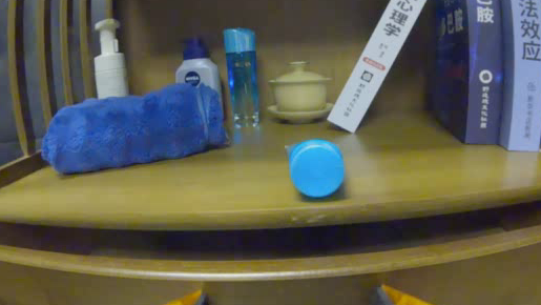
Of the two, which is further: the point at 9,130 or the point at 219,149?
the point at 9,130

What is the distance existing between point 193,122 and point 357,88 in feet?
0.56

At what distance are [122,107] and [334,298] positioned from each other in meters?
0.24

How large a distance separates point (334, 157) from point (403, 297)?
0.09 m

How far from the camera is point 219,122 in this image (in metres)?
0.31

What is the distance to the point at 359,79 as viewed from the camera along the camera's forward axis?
1.114 feet

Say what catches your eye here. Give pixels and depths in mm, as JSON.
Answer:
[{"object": "table", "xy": [453, 179], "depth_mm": 206}, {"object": "drawer", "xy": [295, 289], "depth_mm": 138}, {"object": "blue bottle", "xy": [315, 168], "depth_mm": 188}]

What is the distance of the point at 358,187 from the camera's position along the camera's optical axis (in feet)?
0.69

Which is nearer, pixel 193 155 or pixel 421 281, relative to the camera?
pixel 421 281

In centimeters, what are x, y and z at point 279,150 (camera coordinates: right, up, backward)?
(0.8, 0.2, -30.7)

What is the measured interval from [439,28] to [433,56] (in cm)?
5.9

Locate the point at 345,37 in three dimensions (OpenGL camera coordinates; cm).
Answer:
(10.9, 20.0, -48.3)

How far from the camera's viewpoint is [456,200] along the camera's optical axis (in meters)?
0.18

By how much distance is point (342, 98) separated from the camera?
35.2 cm

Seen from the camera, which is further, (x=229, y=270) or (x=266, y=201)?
(x=266, y=201)

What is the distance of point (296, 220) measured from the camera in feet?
0.61

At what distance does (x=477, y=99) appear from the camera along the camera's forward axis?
26.9cm

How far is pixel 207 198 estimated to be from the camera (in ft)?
0.69
